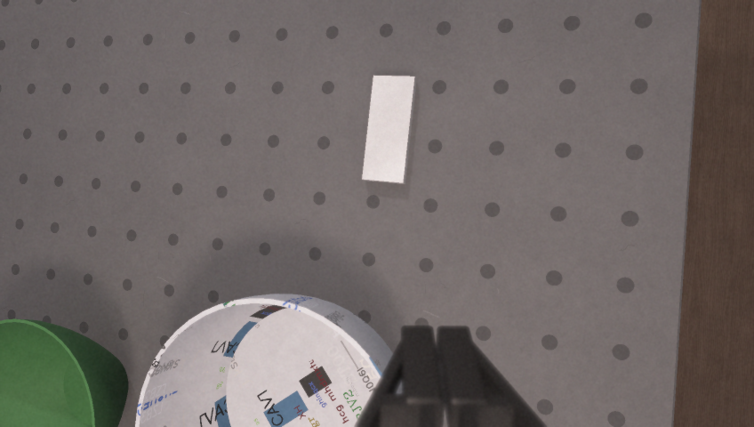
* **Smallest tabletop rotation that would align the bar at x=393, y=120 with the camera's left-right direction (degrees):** 84 deg
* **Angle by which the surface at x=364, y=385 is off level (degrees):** 0 deg
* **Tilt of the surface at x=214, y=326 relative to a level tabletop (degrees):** 81 deg
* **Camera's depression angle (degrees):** 76 deg
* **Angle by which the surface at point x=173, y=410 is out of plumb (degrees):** 7 deg
